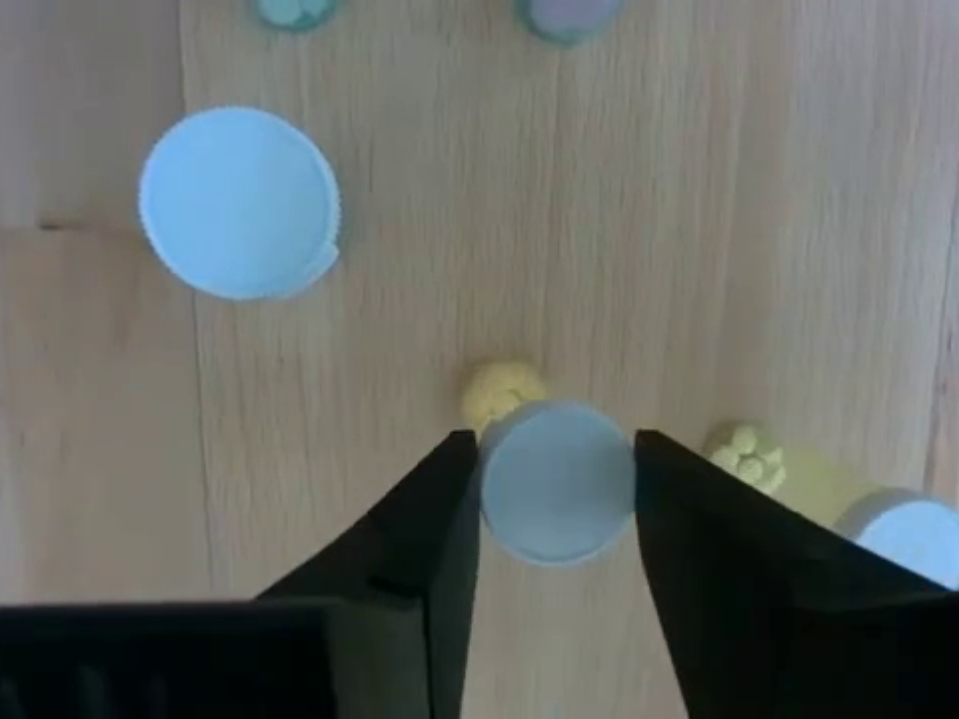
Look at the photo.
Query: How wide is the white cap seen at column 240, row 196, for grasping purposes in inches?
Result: Approx. 1.0 inches.
